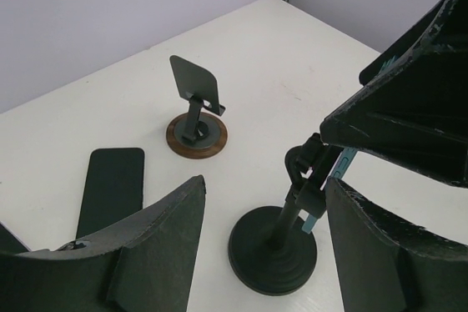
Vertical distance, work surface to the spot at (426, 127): 12.0 inches.
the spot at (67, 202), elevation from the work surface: 0.0 inches.
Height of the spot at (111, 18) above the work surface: 3.2 inches.
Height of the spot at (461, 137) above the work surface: 12.2 inches.
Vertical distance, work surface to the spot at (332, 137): 10.5 inches.
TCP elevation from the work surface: 10.7 inches.
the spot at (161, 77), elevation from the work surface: 0.0 inches.
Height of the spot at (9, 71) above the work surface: 2.3 inches.
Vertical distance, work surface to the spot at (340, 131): 10.8 inches.
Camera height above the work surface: 15.6 inches.
